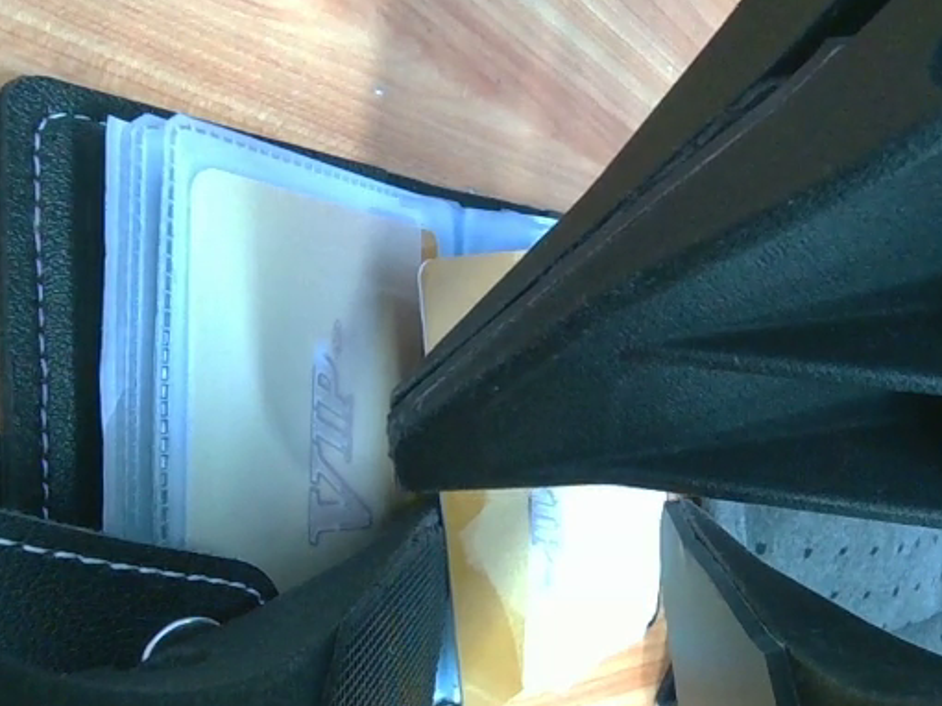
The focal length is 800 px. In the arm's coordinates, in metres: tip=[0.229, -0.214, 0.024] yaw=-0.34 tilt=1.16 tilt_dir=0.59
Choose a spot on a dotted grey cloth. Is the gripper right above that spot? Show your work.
Dotted grey cloth: at (928, 583)
Where the gripper would land: (464, 503)
Offset right in the picture ≈ 0.254 m
Offset up in the picture ≈ -0.062 m
Picture right, in the arm's axes = (cos(yaw), sin(yaw)) = (cos(-0.34), sin(-0.34)) = (0.943, -0.333)
Picture up, in the arm's axes = (-sin(yaw), cos(yaw)) = (0.333, 0.943)
Move = offset right × picture right + offset up × picture up = 0.254 × (0.943, -0.333) + (-0.062) × (0.333, 0.943) = (0.219, -0.143) m
Target = tip + move = (0.229, -0.214) + (0.219, -0.143) = (0.448, -0.357) m
Length of the move = √(0.219² + (-0.143)²) = 0.262 m
Lined up (within 0.02 m)? 0.262 ≥ 0.02, so no
